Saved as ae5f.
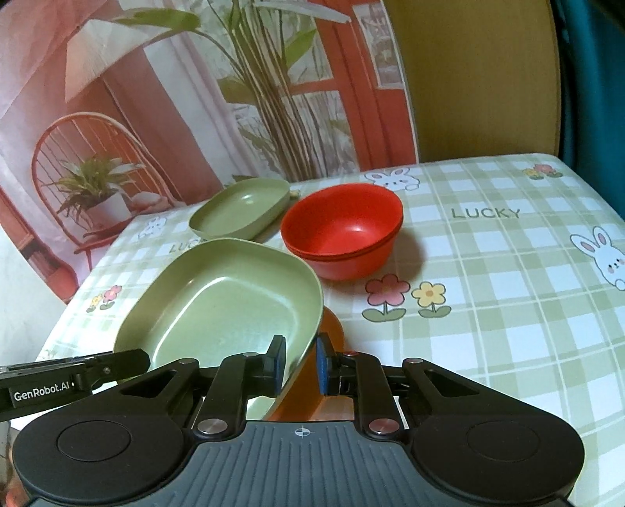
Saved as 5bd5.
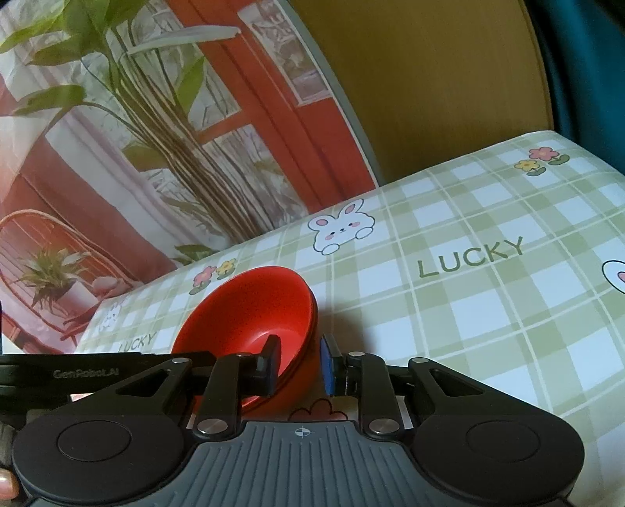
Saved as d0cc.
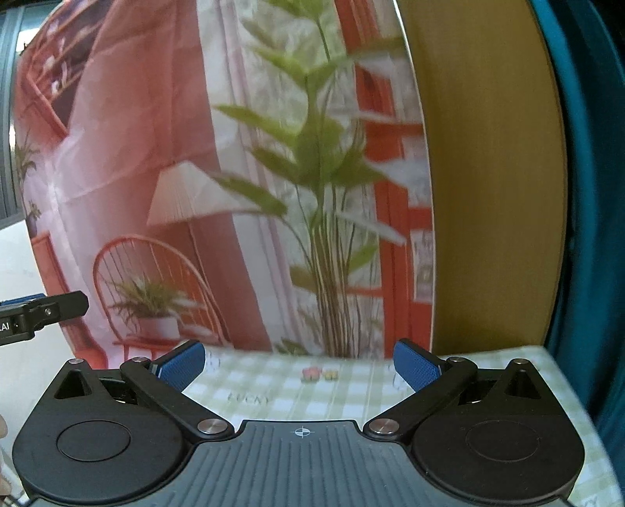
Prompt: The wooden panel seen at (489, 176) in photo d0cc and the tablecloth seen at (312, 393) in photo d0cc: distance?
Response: 54.6cm

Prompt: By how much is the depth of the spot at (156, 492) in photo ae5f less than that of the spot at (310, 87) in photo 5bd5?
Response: 26.0cm

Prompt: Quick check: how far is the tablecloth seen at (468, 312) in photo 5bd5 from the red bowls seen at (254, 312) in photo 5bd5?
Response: 15.1cm

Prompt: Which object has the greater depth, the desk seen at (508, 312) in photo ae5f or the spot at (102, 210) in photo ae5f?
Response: the spot at (102, 210) in photo ae5f

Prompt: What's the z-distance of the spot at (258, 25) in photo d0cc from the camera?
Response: 40.7cm

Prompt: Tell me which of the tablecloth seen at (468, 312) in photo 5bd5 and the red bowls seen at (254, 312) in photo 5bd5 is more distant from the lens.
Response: the red bowls

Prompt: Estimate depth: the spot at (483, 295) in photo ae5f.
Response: 22.1cm

